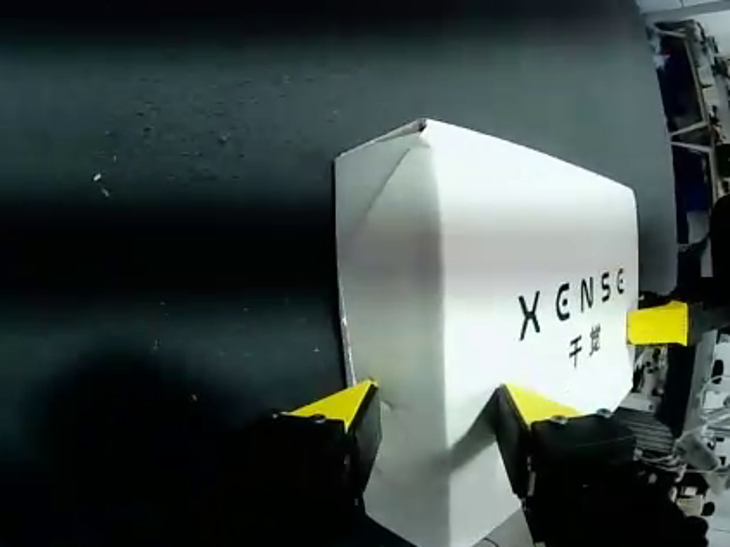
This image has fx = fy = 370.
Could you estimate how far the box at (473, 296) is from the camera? 4 inches
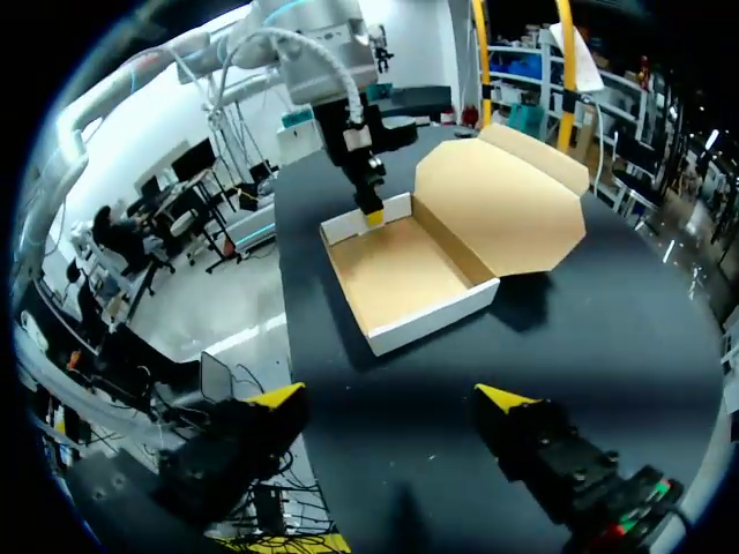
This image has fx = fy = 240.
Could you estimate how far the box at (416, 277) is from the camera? 11 inches
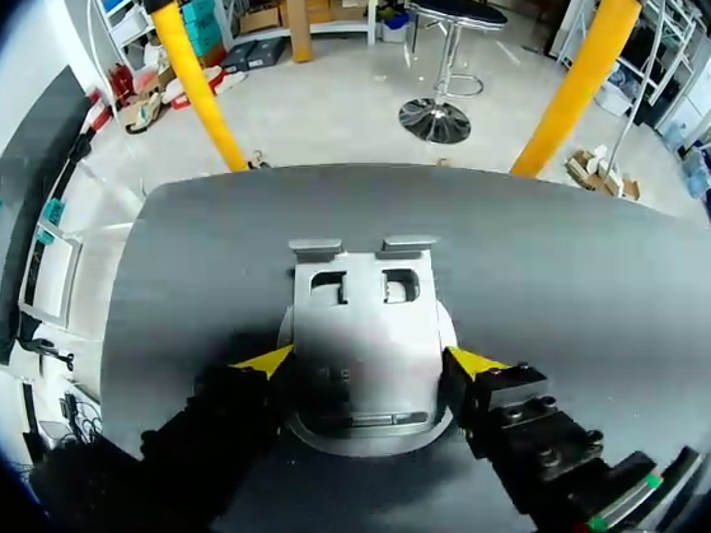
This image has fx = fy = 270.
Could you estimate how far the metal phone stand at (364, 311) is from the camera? 4 inches
